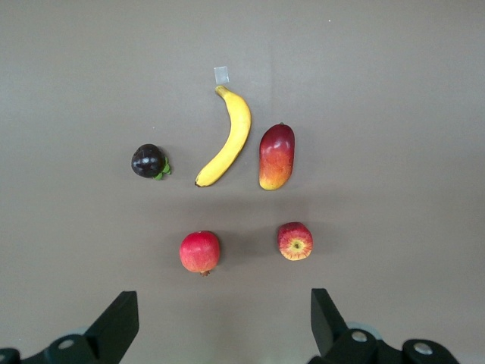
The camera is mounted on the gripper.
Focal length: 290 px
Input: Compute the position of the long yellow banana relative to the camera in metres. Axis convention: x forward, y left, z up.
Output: [0.531, 0.027, 0.079]
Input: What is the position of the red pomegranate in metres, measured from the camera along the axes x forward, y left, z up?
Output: [0.540, 0.082, -0.123]
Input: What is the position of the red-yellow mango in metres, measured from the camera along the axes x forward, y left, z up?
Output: [0.513, -0.055, 0.049]
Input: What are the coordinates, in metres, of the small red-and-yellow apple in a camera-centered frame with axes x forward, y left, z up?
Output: [0.532, -0.092, -0.100]
